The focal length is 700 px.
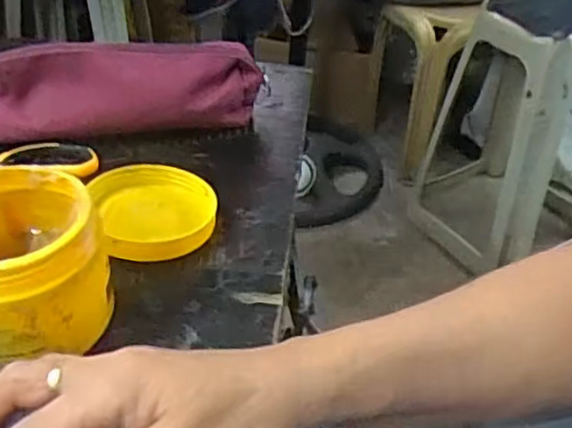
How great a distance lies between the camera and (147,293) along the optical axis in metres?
0.449

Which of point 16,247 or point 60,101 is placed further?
point 60,101

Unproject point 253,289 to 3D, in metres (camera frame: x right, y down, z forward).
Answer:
(-0.021, 0.048, 0.455)

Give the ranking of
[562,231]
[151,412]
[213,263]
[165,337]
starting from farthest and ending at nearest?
[562,231], [213,263], [165,337], [151,412]

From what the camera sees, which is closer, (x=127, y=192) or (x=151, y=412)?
(x=151, y=412)

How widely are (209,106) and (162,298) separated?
7.92 inches

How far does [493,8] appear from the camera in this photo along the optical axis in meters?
1.276

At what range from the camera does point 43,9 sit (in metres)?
1.845

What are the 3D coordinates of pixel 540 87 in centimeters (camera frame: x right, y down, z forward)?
(46.3, -23.0, 125.4)

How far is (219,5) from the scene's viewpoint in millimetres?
2103

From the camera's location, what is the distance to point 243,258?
0.476 metres

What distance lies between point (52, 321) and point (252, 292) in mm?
130

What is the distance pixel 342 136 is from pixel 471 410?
155.4cm

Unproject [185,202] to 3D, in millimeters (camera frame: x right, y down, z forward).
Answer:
(-74, -9, 517)

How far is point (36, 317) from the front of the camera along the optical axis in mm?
358

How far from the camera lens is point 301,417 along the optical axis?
0.972 feet

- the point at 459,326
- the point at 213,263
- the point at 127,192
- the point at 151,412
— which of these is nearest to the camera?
the point at 151,412

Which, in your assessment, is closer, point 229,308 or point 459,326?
point 459,326

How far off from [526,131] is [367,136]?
53.2 cm

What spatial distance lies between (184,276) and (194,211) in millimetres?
61

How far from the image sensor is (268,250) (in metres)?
0.481

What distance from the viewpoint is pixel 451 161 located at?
1.886 meters

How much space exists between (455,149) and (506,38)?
58.9 centimetres
